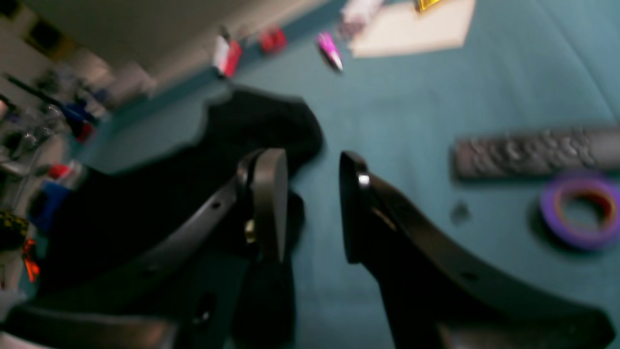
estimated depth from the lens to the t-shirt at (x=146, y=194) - 44 centimetres
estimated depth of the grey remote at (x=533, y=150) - 20 centimetres
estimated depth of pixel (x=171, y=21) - 60 centimetres
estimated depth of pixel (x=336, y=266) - 25 centimetres
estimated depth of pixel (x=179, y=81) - 55 centimetres
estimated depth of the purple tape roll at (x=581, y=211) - 19 centimetres
